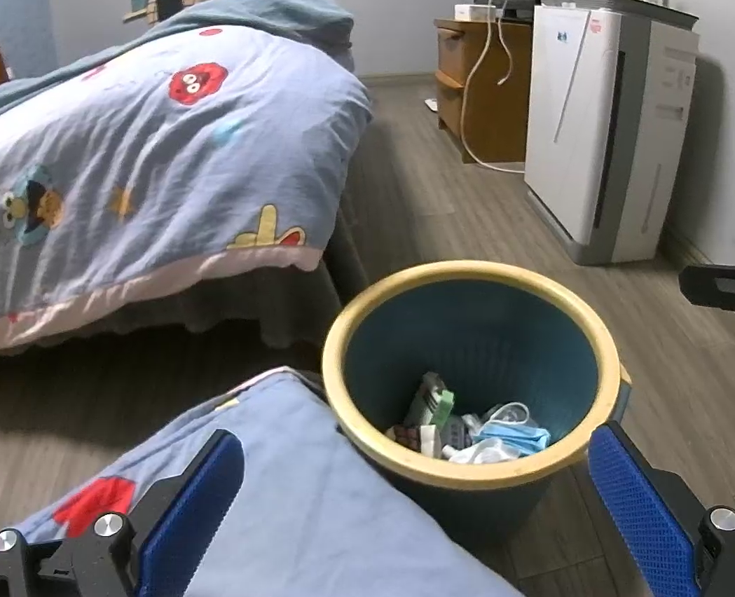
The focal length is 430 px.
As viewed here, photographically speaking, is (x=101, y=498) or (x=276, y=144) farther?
(x=276, y=144)

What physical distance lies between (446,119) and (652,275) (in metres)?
1.016

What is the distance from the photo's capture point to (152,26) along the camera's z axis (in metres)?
2.226

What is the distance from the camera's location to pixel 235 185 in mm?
394

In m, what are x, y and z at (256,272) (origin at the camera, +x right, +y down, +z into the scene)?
(-0.142, -0.034, 0.539)

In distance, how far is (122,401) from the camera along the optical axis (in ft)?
2.265

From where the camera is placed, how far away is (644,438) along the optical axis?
20.78 inches

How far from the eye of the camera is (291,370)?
42.0 cm

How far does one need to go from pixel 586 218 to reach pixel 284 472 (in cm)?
80.7

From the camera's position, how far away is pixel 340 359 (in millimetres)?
369

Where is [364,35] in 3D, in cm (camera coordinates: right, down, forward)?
(-6.6, -178.2, 254.4)

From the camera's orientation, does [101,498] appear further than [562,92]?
No

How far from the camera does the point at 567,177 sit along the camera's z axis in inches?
34.25

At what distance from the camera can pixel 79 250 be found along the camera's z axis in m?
0.495

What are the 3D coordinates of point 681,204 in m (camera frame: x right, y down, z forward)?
(0.740, -0.233, 0.814)

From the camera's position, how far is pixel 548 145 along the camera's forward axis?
944 millimetres

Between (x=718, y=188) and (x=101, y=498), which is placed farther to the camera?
(x=718, y=188)

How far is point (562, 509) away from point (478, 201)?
2.938 feet

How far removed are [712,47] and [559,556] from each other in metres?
1.004

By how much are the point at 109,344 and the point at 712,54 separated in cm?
143.6

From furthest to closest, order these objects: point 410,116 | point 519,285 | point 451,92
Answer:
point 410,116, point 451,92, point 519,285

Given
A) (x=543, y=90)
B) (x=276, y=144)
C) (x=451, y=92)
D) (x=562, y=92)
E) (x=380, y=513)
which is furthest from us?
(x=451, y=92)

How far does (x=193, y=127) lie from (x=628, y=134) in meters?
0.765
